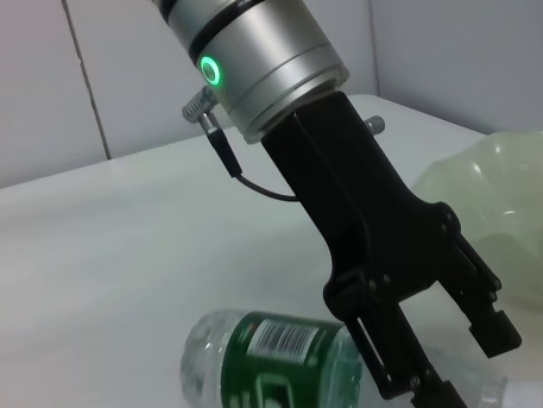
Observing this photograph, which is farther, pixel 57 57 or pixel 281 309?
pixel 57 57

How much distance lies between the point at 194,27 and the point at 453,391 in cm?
18.3

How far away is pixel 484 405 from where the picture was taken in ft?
1.068

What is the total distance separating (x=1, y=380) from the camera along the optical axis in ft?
1.548

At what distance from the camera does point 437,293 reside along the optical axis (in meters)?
0.477

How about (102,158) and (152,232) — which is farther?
(102,158)

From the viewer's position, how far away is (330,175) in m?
0.290

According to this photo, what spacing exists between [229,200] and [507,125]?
282mm

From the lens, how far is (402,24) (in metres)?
0.854

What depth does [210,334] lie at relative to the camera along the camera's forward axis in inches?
15.14

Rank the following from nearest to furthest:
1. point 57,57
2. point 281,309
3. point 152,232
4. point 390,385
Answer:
1. point 390,385
2. point 281,309
3. point 152,232
4. point 57,57

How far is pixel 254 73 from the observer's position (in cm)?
29.7

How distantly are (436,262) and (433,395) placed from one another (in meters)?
0.054

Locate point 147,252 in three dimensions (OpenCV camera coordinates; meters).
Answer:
(-0.104, 0.041, 0.611)

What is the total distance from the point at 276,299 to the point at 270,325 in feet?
0.443

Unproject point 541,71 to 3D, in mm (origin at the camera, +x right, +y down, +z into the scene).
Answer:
(238, -116, 635)

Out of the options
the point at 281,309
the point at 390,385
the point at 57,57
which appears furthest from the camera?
the point at 57,57

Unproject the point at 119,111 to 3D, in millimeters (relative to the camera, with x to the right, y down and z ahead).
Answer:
(-179, -109, 862)

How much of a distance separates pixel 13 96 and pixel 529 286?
1.993 feet

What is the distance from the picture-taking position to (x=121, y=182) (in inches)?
30.64

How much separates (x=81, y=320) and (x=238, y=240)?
0.144 m

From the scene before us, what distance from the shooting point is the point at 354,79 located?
3.113 ft

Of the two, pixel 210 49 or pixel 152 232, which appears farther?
pixel 152 232
